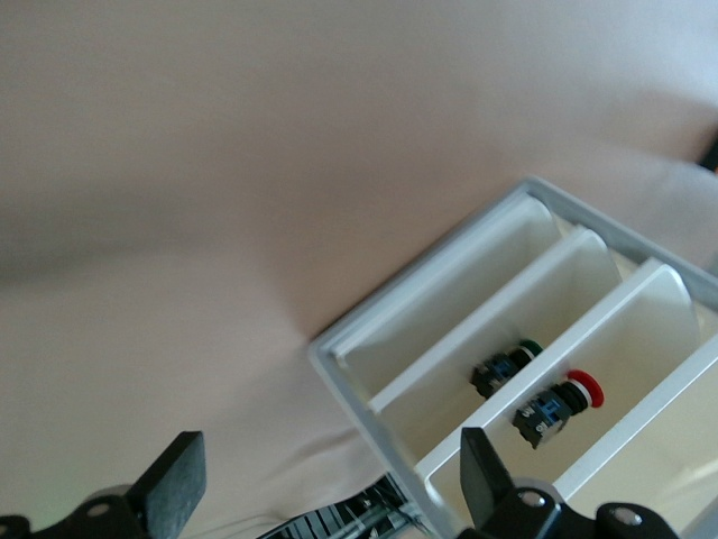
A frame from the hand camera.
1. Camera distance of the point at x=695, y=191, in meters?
Approximately 0.751 m.
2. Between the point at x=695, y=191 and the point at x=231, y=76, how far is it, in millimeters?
Approximately 835 mm.
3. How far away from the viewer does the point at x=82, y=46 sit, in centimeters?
Approximately 18.4 cm.
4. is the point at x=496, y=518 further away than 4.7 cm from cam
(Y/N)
Y.
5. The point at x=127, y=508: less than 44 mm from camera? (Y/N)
N.
